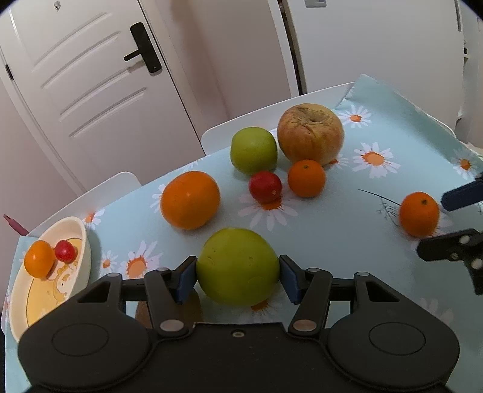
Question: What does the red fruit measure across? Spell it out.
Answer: three centimetres

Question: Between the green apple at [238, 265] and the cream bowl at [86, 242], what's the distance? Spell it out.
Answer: twenty centimetres

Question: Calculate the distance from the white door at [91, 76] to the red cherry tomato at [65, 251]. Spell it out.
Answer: one hundred centimetres

